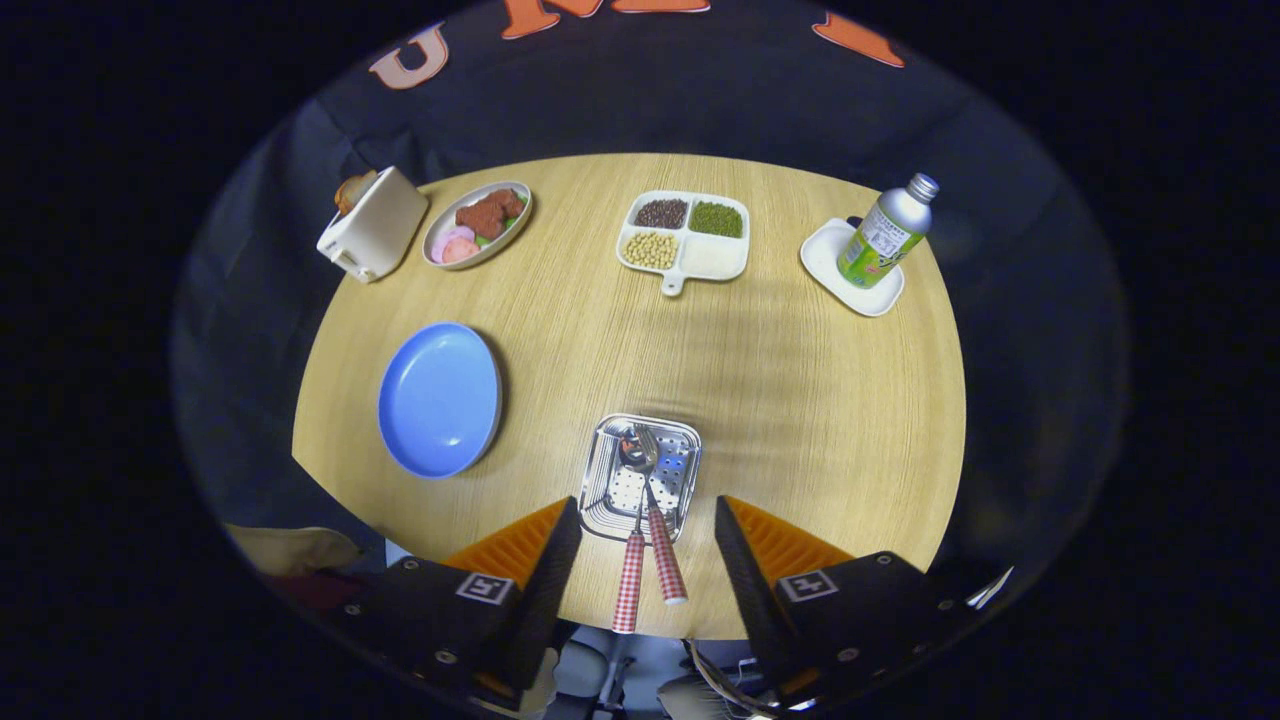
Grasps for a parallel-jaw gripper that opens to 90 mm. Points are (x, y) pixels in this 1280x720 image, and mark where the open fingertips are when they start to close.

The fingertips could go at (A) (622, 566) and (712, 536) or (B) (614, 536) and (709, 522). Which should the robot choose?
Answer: A

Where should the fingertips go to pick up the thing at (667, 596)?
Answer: [[638, 556], [694, 544]]

